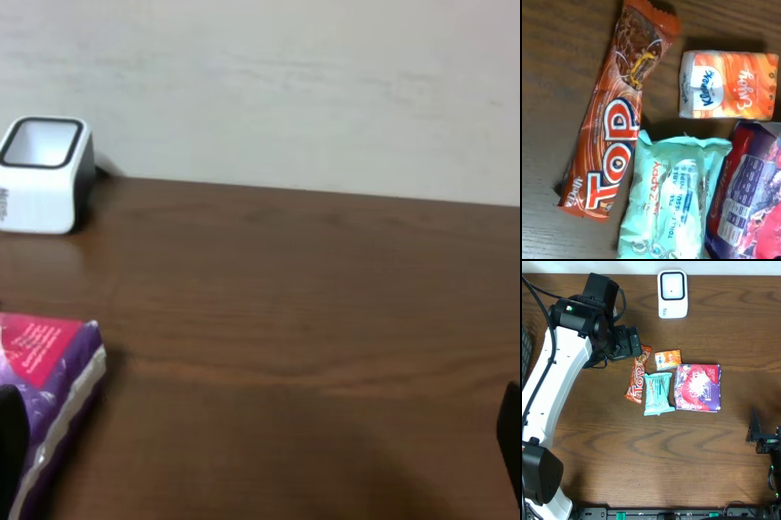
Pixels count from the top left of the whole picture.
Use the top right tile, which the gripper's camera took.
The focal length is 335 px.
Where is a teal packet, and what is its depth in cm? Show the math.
Position in the image: (672, 205)
Opposite edges: (628, 199), (706, 214)
Size in the image = √((706 - 628)² + (214 - 199)²) = 79 px
Real size ≈ 6.4 cm
Depth = focal length · real size / size in the image = 335 · 6.4 / 79 = 27.1 cm
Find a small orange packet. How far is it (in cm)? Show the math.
Position in the image: (729, 84)
Opposite edges: (679, 83), (775, 86)
Size in the image = √((775 - 679)² + (86 - 83)²) = 96 px
Real size ≈ 7.5 cm
Depth = focal length · real size / size in the image = 335 · 7.5 / 96 = 26.2 cm
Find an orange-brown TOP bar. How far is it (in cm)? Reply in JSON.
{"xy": [610, 127], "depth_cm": 25.3}
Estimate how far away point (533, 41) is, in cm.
24.6
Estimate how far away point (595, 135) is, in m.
0.257
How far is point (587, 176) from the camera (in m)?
0.260
